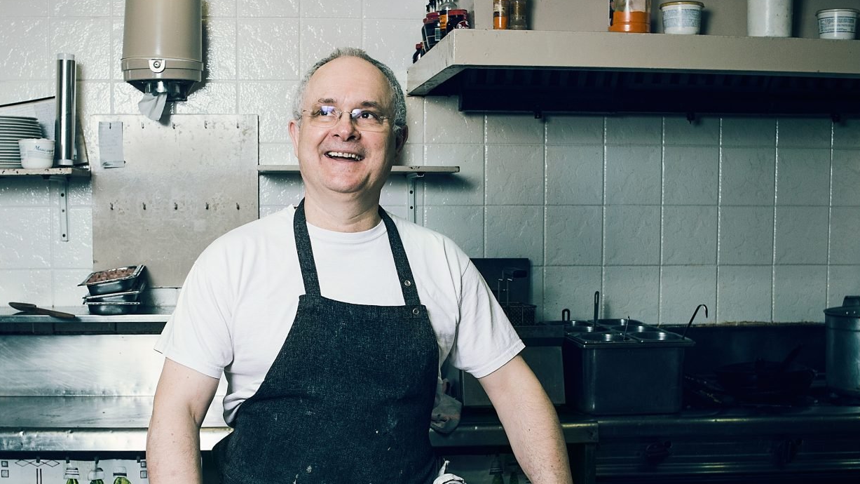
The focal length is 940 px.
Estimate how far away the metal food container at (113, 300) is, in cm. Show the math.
Opposite edges: (83, 302), (142, 294)
True size across the line of sight ≈ 21.6 cm
Size in pixels = √((142 − 83)² + (302 − 294)²) = 60 px
Distance = focal length × true size ÷ size in pixels = 940 × 21.6 ÷ 60 = 338.4 cm
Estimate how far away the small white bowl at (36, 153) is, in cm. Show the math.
Opposite edges: (19, 153), (54, 153)
True size across the line of sight ≈ 12.3 cm
Size in pixels = 54 − 19 = 35 px
Distance = focal length × true size ÷ size in pixels = 940 × 12.3 ÷ 35 = 330.3 cm
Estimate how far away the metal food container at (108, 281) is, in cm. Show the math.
Opposite edges: (79, 285), (141, 275)
True size across the line of sight ≈ 23.1 cm
Size in pixels = √((141 − 79)² + (285 − 275)²) = 63 px
Distance = focal length × true size ÷ size in pixels = 940 × 23.1 ÷ 63 = 344.7 cm
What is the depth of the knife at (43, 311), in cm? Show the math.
Opposite edges: (10, 305), (76, 316)
True size across the line of sight ≈ 24.0 cm
Size in pixels = √((76 − 10)² + (316 − 305)²) = 67 px
Distance = focal length × true size ÷ size in pixels = 940 × 24.0 ÷ 67 = 336.7 cm
